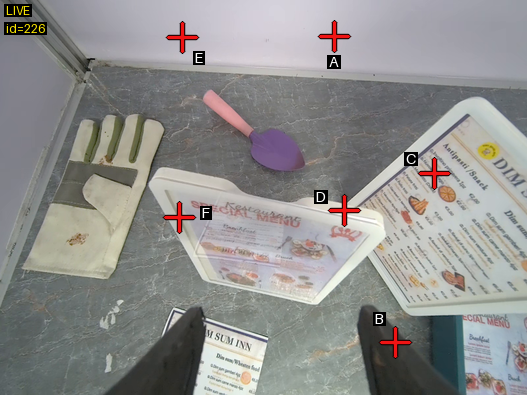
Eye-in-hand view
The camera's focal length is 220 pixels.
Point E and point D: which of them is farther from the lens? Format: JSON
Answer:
{"answer": "point E"}
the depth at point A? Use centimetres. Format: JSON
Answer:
{"answer_cm": 41.5}
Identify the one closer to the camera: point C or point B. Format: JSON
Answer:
{"answer": "point B"}
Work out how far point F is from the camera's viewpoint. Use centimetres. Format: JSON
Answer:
{"answer_cm": 19.0}
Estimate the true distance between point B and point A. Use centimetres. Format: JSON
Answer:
{"answer_cm": 48.9}
